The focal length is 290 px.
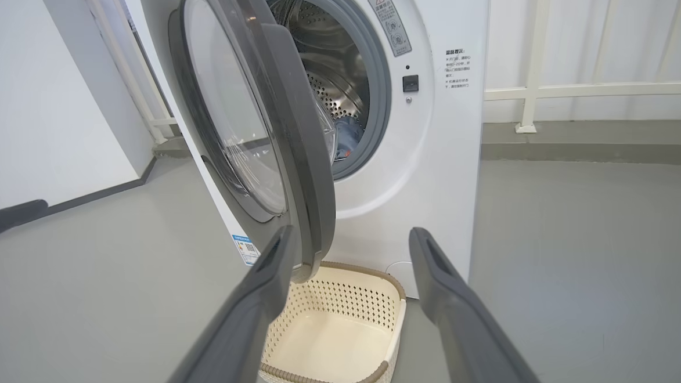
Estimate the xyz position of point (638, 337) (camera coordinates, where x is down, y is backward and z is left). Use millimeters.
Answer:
(246, -447, -503)

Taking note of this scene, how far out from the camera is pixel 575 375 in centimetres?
42.3

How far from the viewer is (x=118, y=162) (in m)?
1.468

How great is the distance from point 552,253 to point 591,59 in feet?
2.384

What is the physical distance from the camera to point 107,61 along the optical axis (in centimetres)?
149.8

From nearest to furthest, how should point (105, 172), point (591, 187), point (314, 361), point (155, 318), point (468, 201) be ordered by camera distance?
point (468, 201) < point (314, 361) < point (155, 318) < point (591, 187) < point (105, 172)

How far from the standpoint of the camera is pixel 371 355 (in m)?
0.518

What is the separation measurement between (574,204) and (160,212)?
1.493 m

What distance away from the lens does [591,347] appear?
1.480 ft

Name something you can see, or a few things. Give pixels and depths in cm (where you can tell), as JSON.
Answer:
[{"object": "grey seal", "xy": [382, 84], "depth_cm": 39.7}, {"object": "drum", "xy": [332, 89]}, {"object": "clothes", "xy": [349, 137]}]

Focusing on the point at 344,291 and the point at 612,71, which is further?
the point at 612,71

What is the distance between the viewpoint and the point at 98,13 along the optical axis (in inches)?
55.94

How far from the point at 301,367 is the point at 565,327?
1.579 ft

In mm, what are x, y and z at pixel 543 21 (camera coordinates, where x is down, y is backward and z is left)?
(-536, -855, -639)

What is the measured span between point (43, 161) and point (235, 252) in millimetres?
1282

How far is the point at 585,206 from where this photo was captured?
759 mm

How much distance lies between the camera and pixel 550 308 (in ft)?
1.733

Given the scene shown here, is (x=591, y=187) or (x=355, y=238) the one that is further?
(x=591, y=187)
